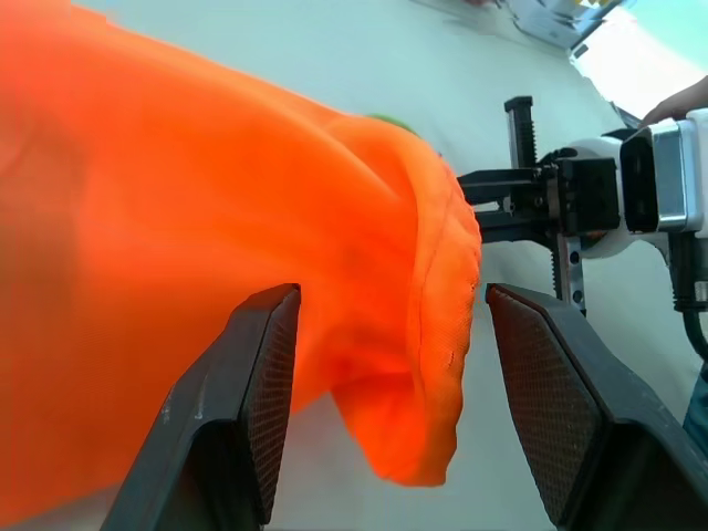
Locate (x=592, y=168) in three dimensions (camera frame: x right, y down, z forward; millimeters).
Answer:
(109, -45, 198)

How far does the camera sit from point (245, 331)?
0.07 m

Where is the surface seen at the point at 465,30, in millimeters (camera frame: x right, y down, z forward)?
(119, -254, 463)

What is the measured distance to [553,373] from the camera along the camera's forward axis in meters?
0.07

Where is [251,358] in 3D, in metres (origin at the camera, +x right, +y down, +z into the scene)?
(-0.016, 0.014, 0.068)

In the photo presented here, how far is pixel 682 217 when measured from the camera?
0.16 m

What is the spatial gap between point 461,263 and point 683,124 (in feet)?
0.41

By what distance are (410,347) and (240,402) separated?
0.133 feet

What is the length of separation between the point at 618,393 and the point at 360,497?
92mm

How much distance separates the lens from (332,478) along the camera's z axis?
0.413 ft

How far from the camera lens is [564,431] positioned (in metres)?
0.07

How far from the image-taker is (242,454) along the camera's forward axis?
0.203 ft

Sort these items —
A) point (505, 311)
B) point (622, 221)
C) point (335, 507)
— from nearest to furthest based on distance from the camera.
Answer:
point (505, 311)
point (335, 507)
point (622, 221)

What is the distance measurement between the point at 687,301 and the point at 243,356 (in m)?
0.19

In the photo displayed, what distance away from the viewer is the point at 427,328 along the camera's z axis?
89mm

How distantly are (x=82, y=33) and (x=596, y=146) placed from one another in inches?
8.67

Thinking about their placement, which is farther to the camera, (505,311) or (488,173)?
(488,173)

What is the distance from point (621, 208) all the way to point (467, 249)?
13.4 cm

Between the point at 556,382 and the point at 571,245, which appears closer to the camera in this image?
the point at 556,382

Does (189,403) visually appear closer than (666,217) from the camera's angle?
Yes

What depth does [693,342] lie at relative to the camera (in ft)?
0.62

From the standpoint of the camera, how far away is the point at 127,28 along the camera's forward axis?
17.1cm

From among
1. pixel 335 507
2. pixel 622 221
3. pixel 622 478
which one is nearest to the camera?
pixel 622 478
